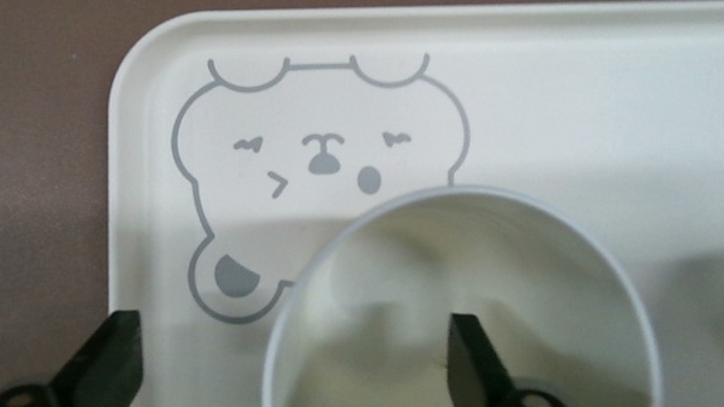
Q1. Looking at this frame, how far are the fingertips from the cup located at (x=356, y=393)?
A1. Close to 1.2 in.

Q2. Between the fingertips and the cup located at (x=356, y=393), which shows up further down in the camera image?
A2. The cup located at (x=356, y=393) is further down in the camera image.

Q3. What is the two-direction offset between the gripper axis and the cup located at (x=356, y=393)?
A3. Shift 0.8 in right and 0.9 in down.

